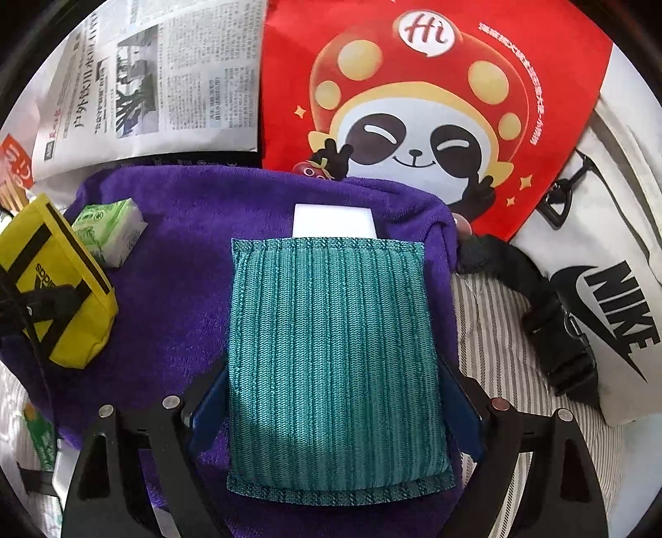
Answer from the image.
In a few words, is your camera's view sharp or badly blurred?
Mostly sharp and well lit
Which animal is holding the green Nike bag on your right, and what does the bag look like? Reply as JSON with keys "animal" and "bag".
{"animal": null, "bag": "The Nike bag is whitish with a black logo, not green, and no animal is holding it"}
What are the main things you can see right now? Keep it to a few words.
Ribbed pad, towel, newspaper, cartoon bag, Nike bag, yellow pouch, tissue pack
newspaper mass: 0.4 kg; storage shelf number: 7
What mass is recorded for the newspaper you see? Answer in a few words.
0.4 kg
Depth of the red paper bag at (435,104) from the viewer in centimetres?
11.9 centimetres
